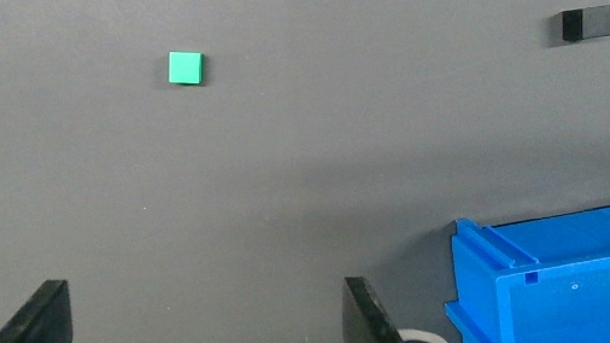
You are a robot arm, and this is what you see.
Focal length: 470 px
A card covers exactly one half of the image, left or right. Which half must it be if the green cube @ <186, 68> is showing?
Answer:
right
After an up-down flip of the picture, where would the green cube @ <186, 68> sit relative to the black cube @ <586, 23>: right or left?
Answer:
left
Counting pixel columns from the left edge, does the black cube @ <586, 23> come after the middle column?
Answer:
yes
